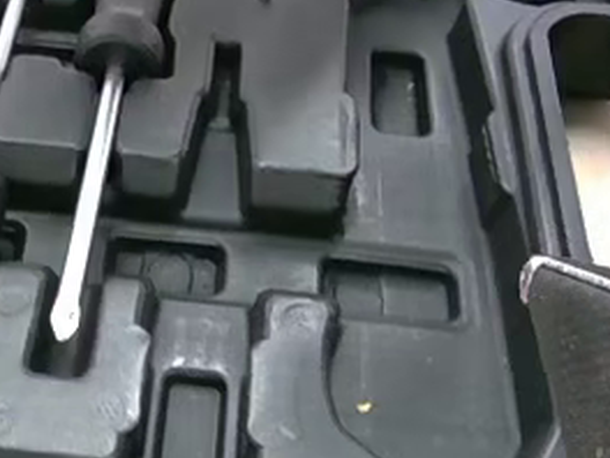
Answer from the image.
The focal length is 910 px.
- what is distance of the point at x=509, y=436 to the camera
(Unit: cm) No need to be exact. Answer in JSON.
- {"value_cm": 17}
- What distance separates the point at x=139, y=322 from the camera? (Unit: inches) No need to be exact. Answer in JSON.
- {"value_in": 6}
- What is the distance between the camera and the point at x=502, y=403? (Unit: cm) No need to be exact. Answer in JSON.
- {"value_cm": 17}
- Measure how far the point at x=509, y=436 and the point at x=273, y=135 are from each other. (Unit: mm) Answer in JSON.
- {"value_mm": 75}
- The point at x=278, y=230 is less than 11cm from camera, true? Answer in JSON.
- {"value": false}
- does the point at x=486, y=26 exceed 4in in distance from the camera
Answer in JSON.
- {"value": true}
